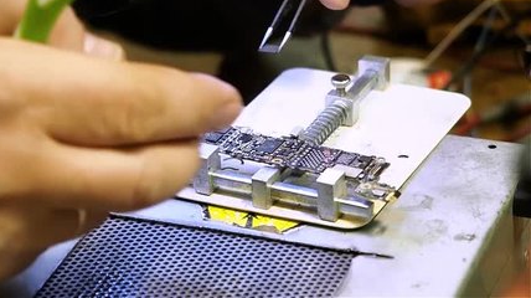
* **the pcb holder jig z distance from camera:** 57.8cm
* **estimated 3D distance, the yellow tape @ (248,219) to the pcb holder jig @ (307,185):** 2.6cm
